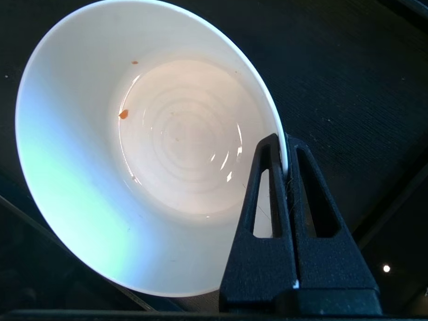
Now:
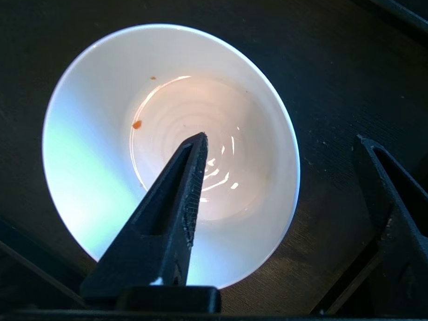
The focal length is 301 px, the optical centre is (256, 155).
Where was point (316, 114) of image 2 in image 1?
[322, 93]
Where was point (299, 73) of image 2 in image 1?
[307, 54]
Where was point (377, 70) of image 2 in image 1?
[380, 52]
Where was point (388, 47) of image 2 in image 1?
[391, 31]
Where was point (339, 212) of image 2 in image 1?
[341, 186]
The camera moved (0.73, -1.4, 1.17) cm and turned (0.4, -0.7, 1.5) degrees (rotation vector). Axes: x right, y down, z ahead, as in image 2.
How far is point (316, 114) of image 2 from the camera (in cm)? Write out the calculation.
Same point in image 1: (322, 93)
Lens distortion: small
Without the rotation = (322, 93) rotated by (-0.4, 0.7, -1.5) degrees = (324, 93)
Shift in y = 93 - 114 = -21 px
Pixels from centre = 93 - 155 = -62 px
Depth = (focal length * move down - pixels from centre * move ahead) / shift = (301 * (-1.4) - (-62) * 1.17) / (-21) = (-421.4 - (-72.54)) / (-21) = -348.86 / (-21) = 16.6 cm
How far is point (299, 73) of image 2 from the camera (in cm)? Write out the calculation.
Same point in image 1: (307, 54)
Lens distortion: small
Without the rotation = (307, 54) rotated by (-0.4, 0.7, -1.5) degrees = (308, 55)
Shift in y = 55 - 73 = -18 px
Pixels from centre = 55 - 155 = -100 px
Depth = (focal length * move down - pixels from centre * move ahead) / shift = (301 * (-1.4) - (-100) * 1.17) / (-18) = (-421.4 - (-117)) / (-18) = -304.4 / (-18) = 16.9 cm
